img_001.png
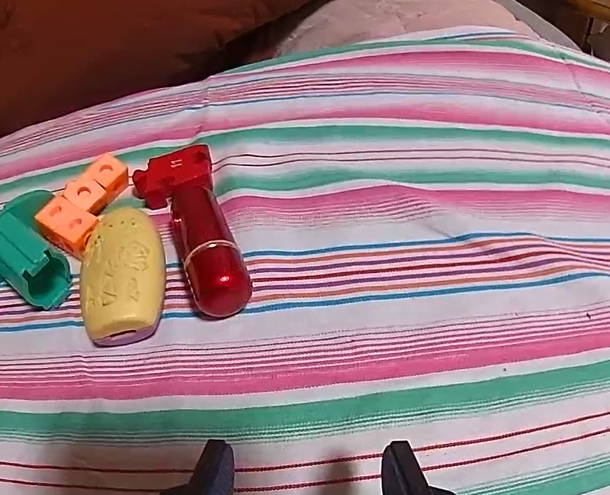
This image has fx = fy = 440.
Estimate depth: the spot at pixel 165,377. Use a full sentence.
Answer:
The depth at the spot at pixel 165,377 is 0.170 metres.
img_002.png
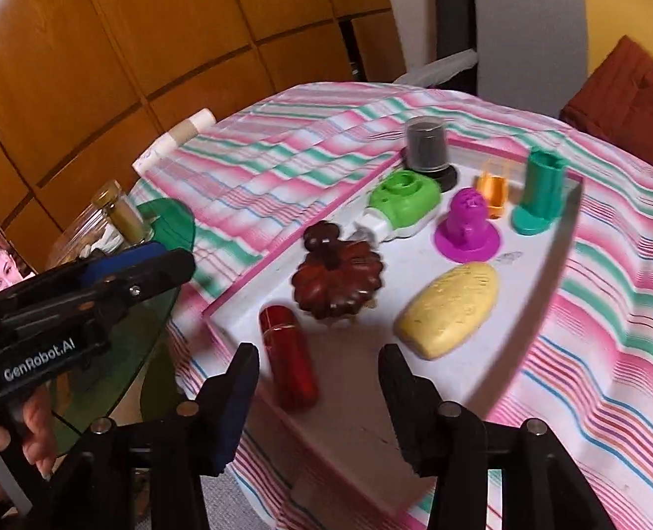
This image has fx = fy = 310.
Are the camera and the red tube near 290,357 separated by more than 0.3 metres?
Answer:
nope
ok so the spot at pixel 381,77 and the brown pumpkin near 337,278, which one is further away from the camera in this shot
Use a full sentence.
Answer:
For the spot at pixel 381,77 versus the brown pumpkin near 337,278, the deeper object is the spot at pixel 381,77.
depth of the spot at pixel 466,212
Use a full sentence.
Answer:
In camera coordinates, the spot at pixel 466,212 has a depth of 0.196 metres.
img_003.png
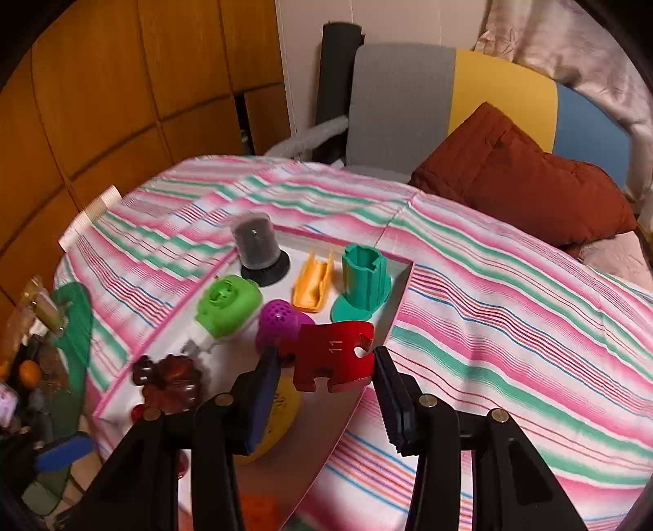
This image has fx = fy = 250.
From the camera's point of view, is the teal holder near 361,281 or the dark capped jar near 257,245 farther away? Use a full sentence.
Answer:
Of the dark capped jar near 257,245 and the teal holder near 361,281, the more distant from the viewpoint is the dark capped jar.
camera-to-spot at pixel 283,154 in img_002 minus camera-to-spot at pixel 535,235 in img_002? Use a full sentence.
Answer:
The camera's distance to the spot at pixel 283,154 in img_002 is greater than its distance to the spot at pixel 535,235 in img_002 by 0.218 metres.
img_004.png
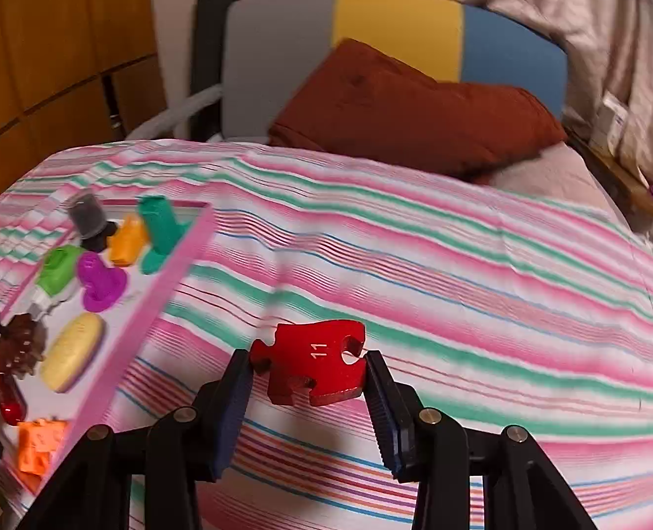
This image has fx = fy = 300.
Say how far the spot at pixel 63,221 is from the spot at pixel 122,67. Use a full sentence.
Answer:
The estimated distance from the spot at pixel 122,67 to the spot at pixel 63,221 is 1.029 metres.
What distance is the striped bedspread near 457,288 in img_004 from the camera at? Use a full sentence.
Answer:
Seen from the camera, the striped bedspread near 457,288 in img_004 lies at a depth of 0.258 metres.
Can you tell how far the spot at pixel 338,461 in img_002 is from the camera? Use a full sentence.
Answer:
The image puts the spot at pixel 338,461 in img_002 at a depth of 0.143 metres.
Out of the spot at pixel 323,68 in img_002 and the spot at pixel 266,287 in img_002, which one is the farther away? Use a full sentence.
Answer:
Of the spot at pixel 323,68 in img_002 and the spot at pixel 266,287 in img_002, the more remote from the camera is the spot at pixel 323,68 in img_002.
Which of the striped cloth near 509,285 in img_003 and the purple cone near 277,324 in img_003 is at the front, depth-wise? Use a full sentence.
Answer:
Between the striped cloth near 509,285 in img_003 and the purple cone near 277,324 in img_003, the one closer to the camera is the purple cone.
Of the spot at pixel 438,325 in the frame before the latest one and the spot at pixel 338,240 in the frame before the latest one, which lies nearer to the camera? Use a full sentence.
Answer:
Measured from the camera, the closer of the spot at pixel 438,325 in the frame before the latest one and the spot at pixel 338,240 in the frame before the latest one is the spot at pixel 438,325 in the frame before the latest one.
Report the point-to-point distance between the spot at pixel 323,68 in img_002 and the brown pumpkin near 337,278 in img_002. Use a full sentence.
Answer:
The spot at pixel 323,68 in img_002 and the brown pumpkin near 337,278 in img_002 are 1.070 metres apart.
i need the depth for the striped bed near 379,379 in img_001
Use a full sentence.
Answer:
The camera sees the striped bed near 379,379 in img_001 at a depth of 0.166 metres.
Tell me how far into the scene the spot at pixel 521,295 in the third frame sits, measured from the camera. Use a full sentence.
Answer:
The distance from the camera to the spot at pixel 521,295 in the third frame is 0.225 metres.
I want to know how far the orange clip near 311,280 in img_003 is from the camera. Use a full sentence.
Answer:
The orange clip near 311,280 in img_003 appears at a camera distance of 0.242 metres.
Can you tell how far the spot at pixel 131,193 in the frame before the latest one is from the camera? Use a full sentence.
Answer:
The distance between the lens and the spot at pixel 131,193 in the frame before the latest one is 0.556 metres.
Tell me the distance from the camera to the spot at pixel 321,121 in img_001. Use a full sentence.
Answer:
In camera coordinates, the spot at pixel 321,121 in img_001 has a depth of 0.282 metres.
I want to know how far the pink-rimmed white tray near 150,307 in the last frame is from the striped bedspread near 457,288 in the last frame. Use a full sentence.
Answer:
Measured in 3D, the distance from the pink-rimmed white tray near 150,307 in the last frame to the striped bedspread near 457,288 in the last frame is 0.259 metres.
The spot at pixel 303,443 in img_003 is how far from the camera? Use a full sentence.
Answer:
The distance from the camera to the spot at pixel 303,443 in img_003 comes out to 0.155 metres.
